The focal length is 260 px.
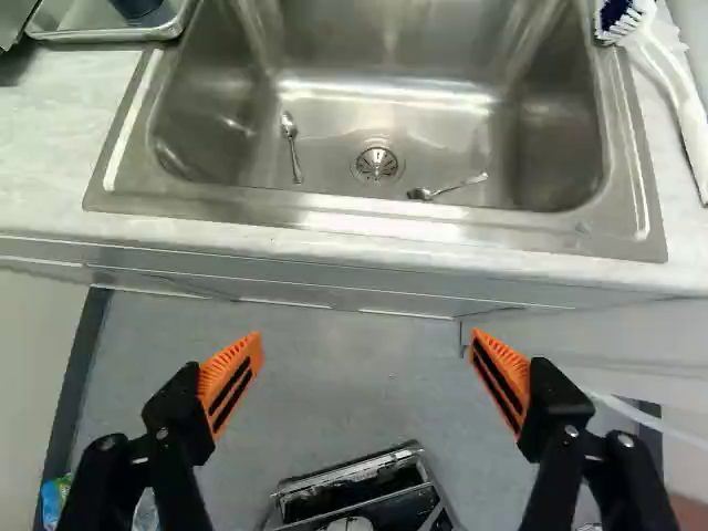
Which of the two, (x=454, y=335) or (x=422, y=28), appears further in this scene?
(x=454, y=335)

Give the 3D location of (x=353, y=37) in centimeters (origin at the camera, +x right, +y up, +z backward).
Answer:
(-2.0, 44.4, -48.7)

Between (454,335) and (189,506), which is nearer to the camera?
(189,506)

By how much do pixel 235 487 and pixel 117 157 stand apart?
47.60 inches

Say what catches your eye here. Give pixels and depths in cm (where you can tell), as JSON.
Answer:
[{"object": "metal tray", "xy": [166, 31], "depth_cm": 33.4}, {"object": "bench", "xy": [61, 144]}, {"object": "white-handled brush", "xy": [669, 72]}, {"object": "sink", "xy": [365, 216], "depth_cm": 27.8}, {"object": "round drain", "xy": [377, 164], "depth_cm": 53.5}]

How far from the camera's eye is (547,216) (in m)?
0.272

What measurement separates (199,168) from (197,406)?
0.379m

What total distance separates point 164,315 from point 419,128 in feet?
4.126

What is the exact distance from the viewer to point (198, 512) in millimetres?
79

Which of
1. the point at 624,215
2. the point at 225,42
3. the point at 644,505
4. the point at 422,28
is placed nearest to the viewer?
the point at 644,505

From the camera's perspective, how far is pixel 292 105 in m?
0.552

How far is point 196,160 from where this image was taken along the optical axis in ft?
1.228

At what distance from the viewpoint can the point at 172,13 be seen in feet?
1.118

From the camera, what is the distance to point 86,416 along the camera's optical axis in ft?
3.523

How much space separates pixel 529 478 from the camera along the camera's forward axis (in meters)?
1.001

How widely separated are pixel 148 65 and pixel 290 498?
1239 millimetres

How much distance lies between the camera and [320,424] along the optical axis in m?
1.051

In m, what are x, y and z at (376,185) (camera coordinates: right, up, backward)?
(0.025, 0.179, -0.526)
